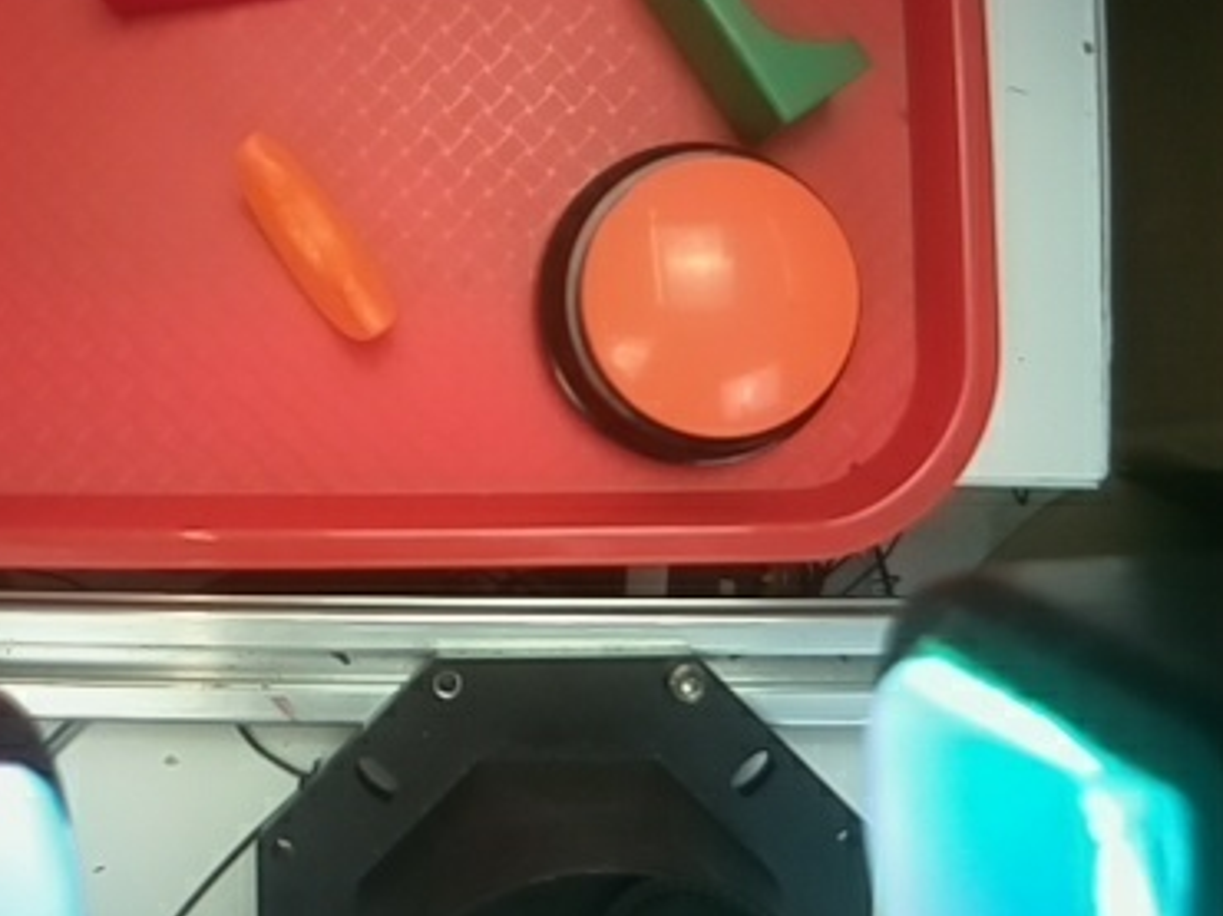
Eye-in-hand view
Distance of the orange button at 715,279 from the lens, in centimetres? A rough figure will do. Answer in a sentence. The orange button at 715,279 lies at roughly 27 cm from the camera.
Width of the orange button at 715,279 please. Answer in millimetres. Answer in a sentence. To grasp the orange button at 715,279, the gripper must open about 69 mm.
